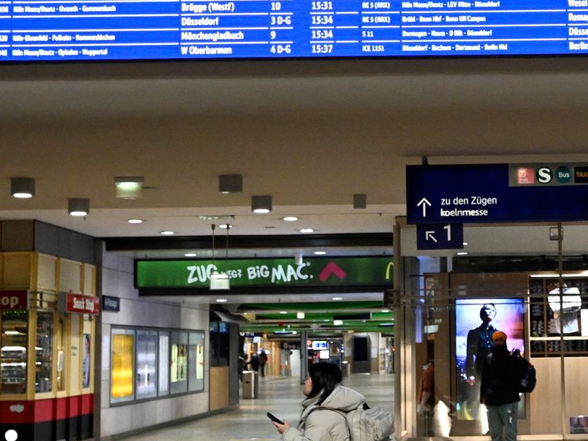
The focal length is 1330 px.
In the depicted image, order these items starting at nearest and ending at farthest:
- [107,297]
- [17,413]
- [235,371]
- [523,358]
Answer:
[523,358]
[17,413]
[107,297]
[235,371]

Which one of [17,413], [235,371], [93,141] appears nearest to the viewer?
[93,141]

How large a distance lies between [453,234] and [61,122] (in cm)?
381

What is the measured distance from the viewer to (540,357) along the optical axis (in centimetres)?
1884

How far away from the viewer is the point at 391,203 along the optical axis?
1637 cm

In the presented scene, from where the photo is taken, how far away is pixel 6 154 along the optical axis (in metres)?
11.3

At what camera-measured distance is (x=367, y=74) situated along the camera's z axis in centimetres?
914

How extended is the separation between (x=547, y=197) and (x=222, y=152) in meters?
2.78

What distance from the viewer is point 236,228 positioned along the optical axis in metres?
21.8

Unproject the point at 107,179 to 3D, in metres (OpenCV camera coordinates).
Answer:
(-1.82, -0.40, 12.95)

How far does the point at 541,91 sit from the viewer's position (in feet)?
31.3

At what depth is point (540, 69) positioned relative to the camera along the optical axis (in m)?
9.17

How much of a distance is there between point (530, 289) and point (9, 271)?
7.33 m

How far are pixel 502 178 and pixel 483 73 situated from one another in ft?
8.80

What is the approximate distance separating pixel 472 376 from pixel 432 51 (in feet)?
34.5

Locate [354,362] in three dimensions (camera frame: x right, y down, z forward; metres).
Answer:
(2.79, 6.64, 62.86)

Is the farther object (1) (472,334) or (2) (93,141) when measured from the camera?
(1) (472,334)

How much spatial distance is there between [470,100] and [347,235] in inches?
528

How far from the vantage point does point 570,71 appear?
9205 millimetres

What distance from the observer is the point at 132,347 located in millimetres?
24412

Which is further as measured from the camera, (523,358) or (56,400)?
(56,400)

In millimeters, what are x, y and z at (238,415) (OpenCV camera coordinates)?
(-1435, 4983, 34102)

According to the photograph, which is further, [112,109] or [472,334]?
[472,334]
